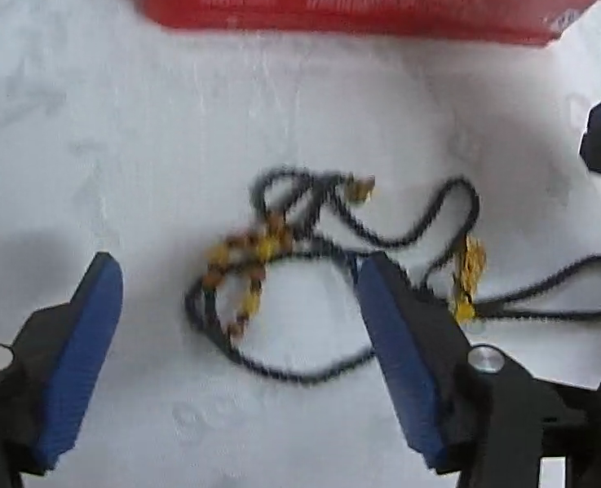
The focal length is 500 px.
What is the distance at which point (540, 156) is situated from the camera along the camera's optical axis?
0.24m

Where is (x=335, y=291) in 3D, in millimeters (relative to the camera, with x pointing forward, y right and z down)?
(179, 13, 17)

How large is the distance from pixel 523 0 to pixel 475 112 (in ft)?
0.20

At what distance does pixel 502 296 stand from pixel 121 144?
6.50 inches

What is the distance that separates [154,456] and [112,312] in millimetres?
60

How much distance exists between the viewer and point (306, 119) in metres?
0.19

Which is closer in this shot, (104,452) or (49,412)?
(49,412)

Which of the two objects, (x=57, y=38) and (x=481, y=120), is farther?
(x=481, y=120)

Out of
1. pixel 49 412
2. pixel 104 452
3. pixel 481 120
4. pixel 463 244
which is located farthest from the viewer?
pixel 481 120

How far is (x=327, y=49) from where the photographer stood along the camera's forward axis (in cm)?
20.4

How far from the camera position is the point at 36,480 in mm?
128

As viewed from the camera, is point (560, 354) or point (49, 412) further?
point (560, 354)

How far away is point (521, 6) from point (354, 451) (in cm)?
21.5

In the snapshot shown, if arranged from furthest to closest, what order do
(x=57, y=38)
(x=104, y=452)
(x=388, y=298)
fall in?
1. (x=57, y=38)
2. (x=104, y=452)
3. (x=388, y=298)

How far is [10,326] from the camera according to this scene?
136mm

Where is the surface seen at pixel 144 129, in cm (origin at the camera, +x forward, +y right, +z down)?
(16.6, -5.5, -4.0)

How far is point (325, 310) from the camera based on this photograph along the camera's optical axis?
0.577 feet

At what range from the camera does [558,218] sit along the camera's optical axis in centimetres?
23.3

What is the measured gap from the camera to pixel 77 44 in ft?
0.53

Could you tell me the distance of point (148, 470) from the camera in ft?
0.47

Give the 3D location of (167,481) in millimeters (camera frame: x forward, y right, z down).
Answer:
(143, -39, 78)

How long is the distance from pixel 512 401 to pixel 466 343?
0.061ft

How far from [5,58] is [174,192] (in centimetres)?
8.2
